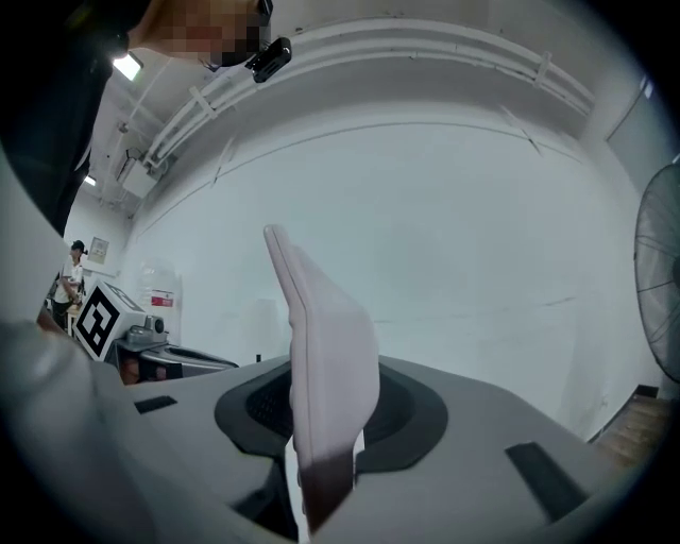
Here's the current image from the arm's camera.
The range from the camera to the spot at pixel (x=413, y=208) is 593 mm.
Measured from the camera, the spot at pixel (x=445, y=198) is 569 mm away.
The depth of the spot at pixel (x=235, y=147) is 1137 mm.
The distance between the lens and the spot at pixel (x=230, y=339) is 651 mm.
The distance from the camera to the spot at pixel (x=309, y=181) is 761 mm.
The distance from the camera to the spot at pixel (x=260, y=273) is 693 mm.
